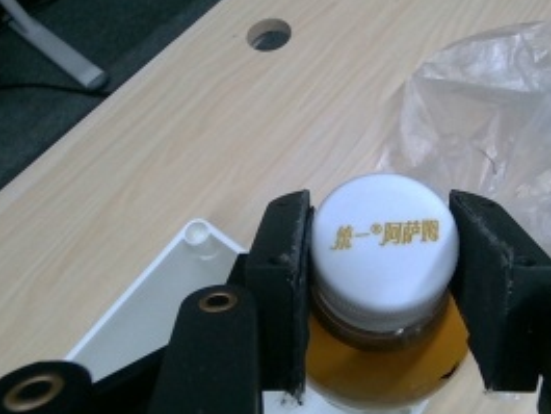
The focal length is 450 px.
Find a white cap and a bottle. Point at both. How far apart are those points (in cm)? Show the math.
White cap: at (385, 229), depth: about 8.8 cm
Bottle: at (387, 329), depth: about 8.5 cm
Offset across the image: about 1.9 cm
Depth offset = 8.8 - 8.5 = 0.3 cm
Straight-line distance = sqrt(offset across the image^2 + depth offset^2) = sqrt(1.9^2 + 0.3^2) = 1.9 cm
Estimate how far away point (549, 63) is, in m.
0.411
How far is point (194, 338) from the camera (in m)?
0.061
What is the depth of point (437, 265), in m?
0.084
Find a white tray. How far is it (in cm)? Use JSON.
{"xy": [192, 265], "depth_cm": 33.3}
